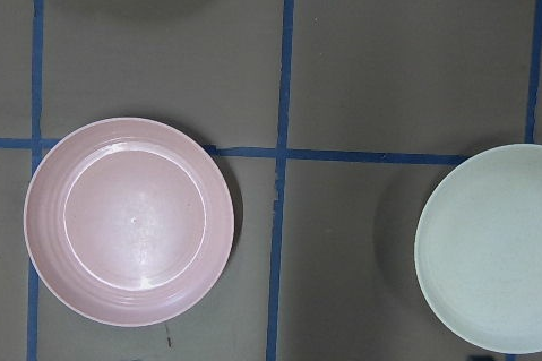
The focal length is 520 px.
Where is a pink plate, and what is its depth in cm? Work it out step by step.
Pixel: (129, 221)
Opposite edges: (24, 222), (233, 222)
Size in pixels = 233 - 24 = 209 px
Real size ~ 20.2 cm
Depth = focal length * real size / size in pixels = 520 * 20.2 / 209 = 50.3 cm
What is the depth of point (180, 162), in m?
0.517
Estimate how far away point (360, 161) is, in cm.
52.0
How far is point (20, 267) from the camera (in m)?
0.530
